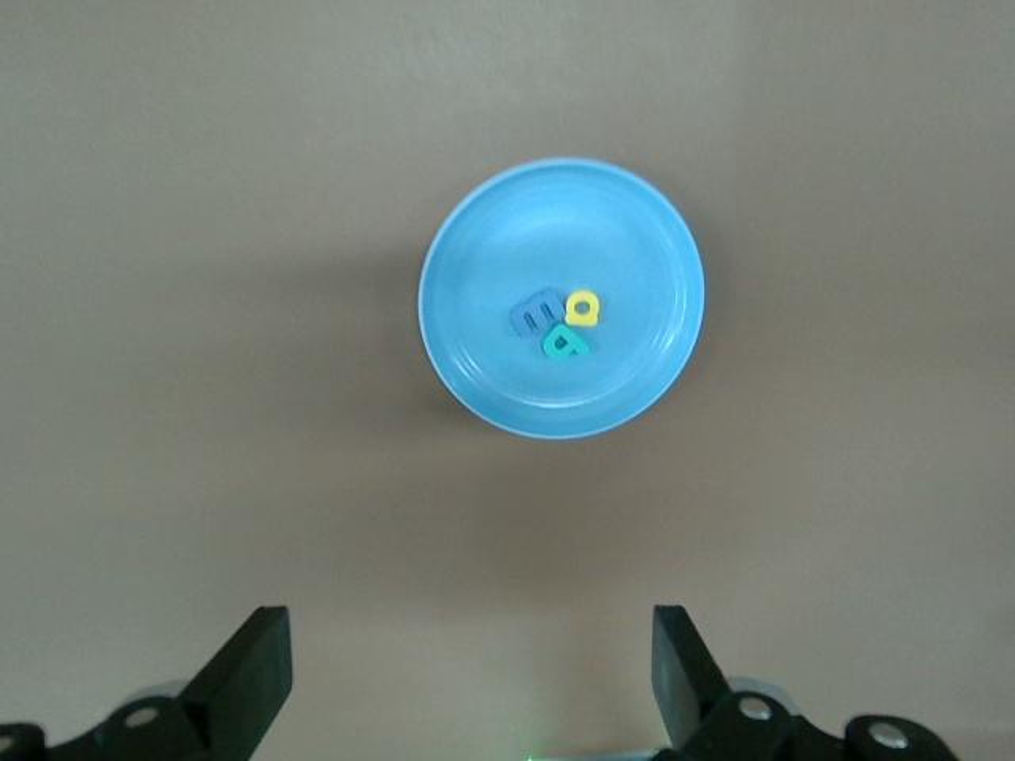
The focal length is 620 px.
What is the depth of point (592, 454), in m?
0.49
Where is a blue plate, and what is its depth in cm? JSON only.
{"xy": [555, 229], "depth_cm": 42.2}
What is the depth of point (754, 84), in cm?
40.0
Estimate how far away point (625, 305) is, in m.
0.44
